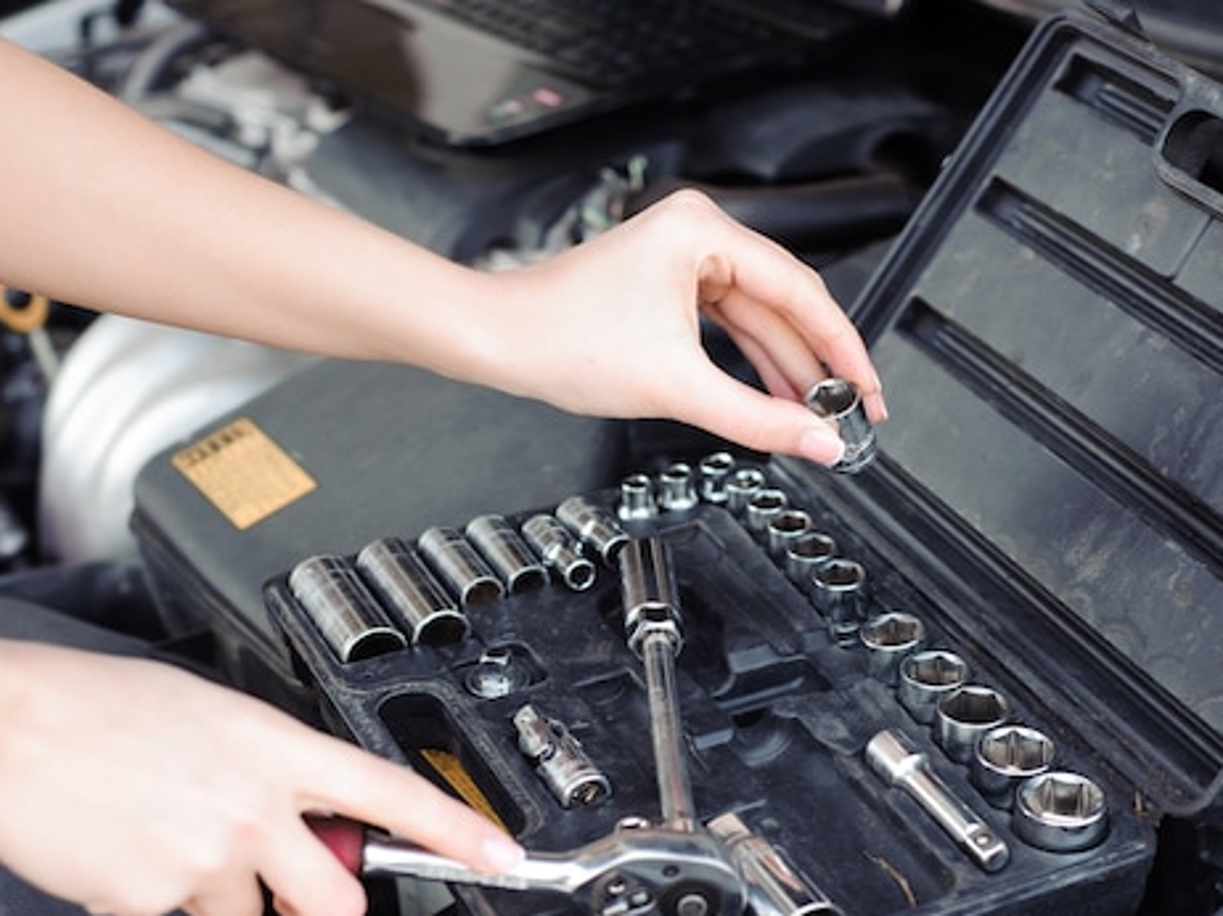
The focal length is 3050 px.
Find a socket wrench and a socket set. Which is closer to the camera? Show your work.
Socket wrench: at (586, 872), depth: about 109.7 cm
Socket set: at (769, 739), depth: about 123.2 cm
Compare the depths: 109.7 < 123.2
Closer to the camera: socket wrench
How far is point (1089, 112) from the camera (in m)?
1.373
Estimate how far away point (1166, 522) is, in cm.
127.4
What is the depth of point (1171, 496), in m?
1.277
